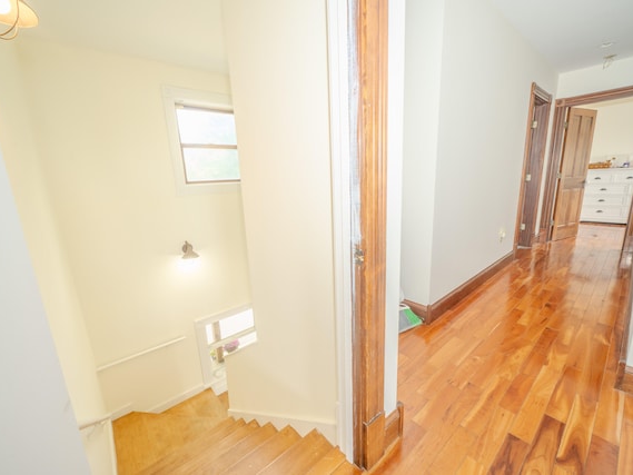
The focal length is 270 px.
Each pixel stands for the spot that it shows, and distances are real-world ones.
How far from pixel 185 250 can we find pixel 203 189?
76 cm

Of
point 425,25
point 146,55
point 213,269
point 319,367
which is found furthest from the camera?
point 213,269

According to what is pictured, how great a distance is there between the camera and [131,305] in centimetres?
290

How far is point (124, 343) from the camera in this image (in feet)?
9.48

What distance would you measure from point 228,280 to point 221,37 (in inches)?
108

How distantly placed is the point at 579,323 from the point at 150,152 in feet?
13.6

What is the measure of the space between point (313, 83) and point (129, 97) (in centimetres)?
266

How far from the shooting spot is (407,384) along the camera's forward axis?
160 centimetres

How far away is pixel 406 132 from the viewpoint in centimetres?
205

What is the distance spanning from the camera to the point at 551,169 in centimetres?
412

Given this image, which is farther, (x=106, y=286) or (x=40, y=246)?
(x=106, y=286)

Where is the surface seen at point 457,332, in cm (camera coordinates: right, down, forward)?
(106, 71, 208)

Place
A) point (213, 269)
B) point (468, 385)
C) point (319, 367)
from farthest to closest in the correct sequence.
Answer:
point (213, 269)
point (468, 385)
point (319, 367)

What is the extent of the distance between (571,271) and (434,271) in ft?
7.08

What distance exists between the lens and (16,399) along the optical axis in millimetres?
504

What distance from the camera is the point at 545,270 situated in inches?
127

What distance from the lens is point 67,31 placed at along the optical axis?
6.96 feet

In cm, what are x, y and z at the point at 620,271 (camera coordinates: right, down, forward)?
(327, 38, 305)

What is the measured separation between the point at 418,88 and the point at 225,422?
283cm

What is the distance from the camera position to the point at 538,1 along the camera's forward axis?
90.8 inches

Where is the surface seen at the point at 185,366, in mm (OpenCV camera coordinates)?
(-1668, 1635, 3386)

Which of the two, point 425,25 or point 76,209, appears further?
point 76,209
